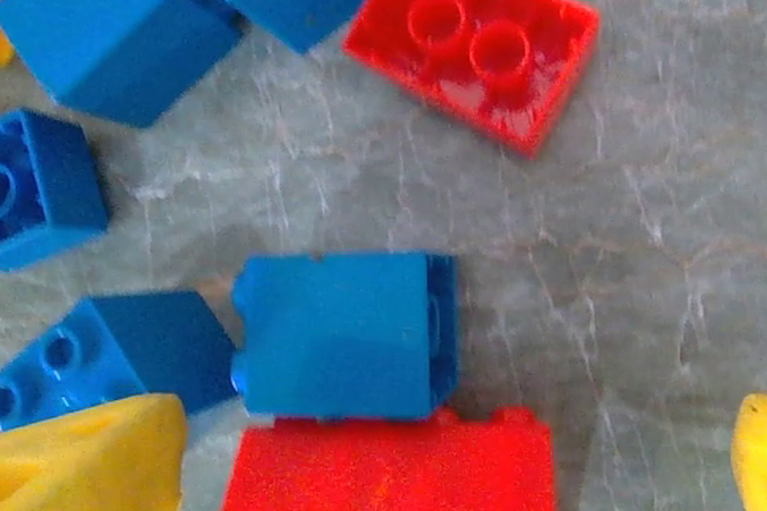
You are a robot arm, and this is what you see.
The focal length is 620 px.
Considering the long red brick located at (389, 494) and the red two-stud brick located at (472, 37), the object farther from the gripper's fingertips is the red two-stud brick.
The blue brick located at (342, 333) sits, compared with the red two-stud brick located at (472, 37), to the left in the photo.
Vertical direction in the photo, the blue brick located at (342, 333) to the long red brick located at (389, 494): down.
